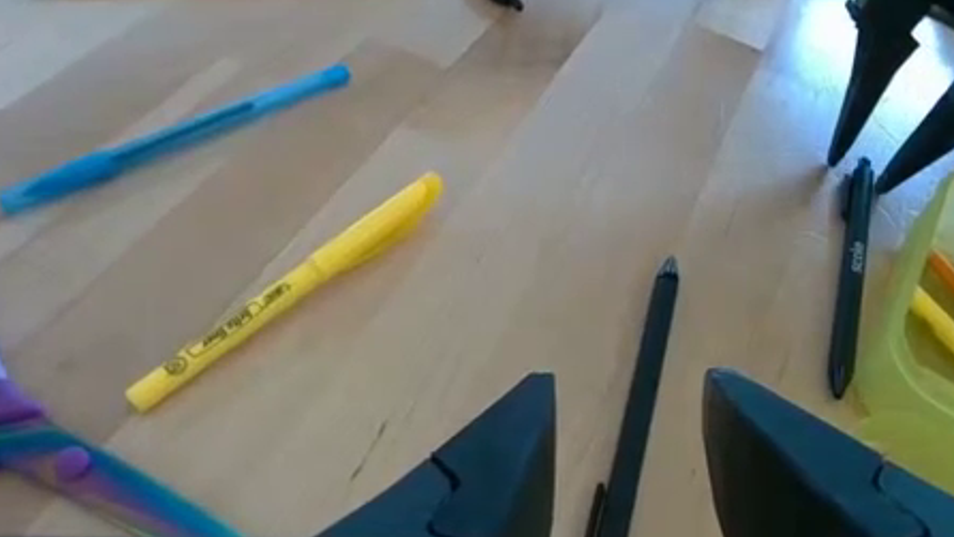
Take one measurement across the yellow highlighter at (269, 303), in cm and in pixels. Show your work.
Actual size: about 13.9 cm
Edges: (127, 400), (441, 187)
Size in the image = sqrt((441 - 127)^2 + (400 - 187)^2) = 379 px
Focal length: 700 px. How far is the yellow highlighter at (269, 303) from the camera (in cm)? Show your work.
Distance = focal length * actual size / size in the image = 700 * 13.9 / 379 = 25.7 cm
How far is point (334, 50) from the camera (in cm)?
35.1
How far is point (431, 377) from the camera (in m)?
0.25
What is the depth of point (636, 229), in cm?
31.3
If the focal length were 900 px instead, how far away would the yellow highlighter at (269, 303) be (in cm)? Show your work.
Distance = focal length * actual size / size in the image = 900 * 13.9 / 379 = 33.0 cm
